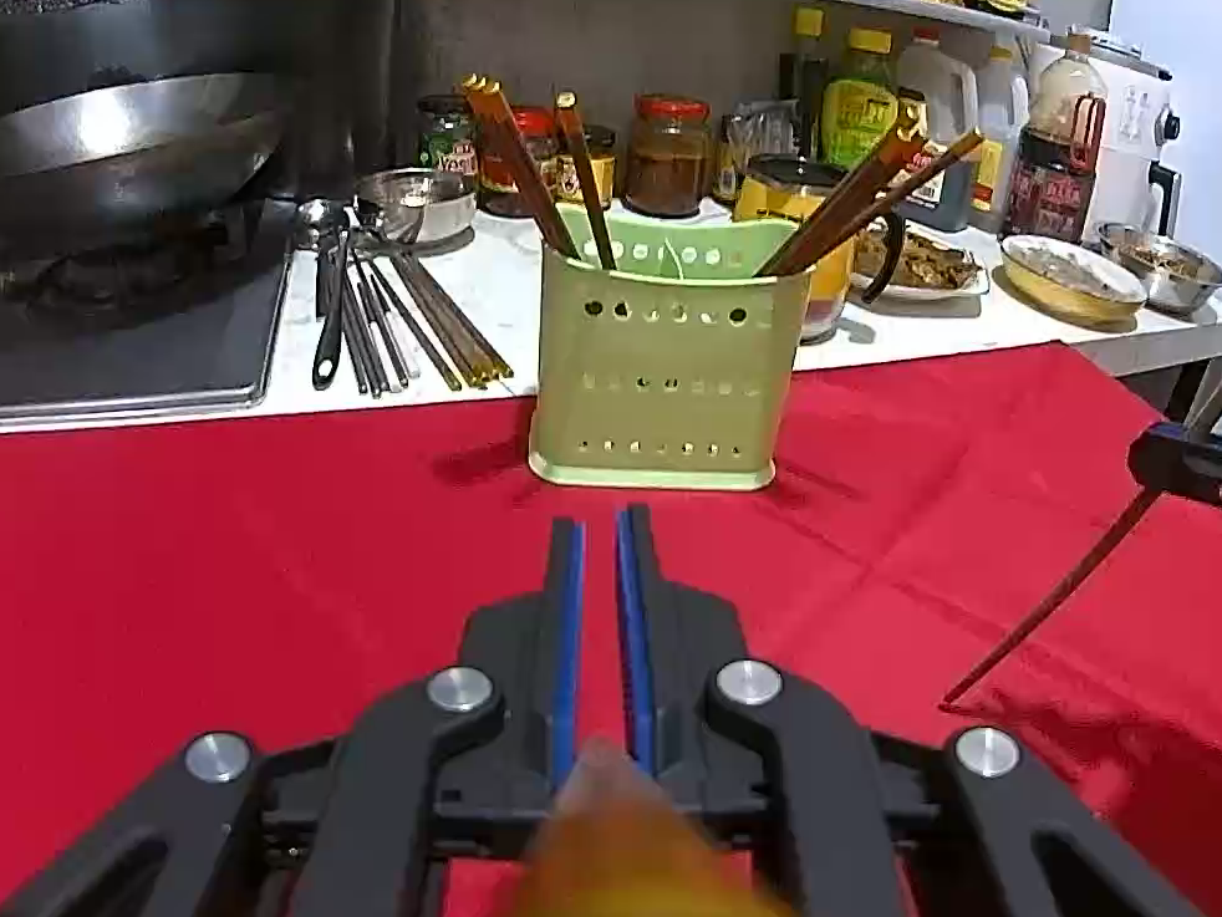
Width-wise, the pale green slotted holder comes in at 5.2 inches.
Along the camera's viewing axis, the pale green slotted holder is 15.3 inches out.
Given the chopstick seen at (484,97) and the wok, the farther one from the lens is the wok.
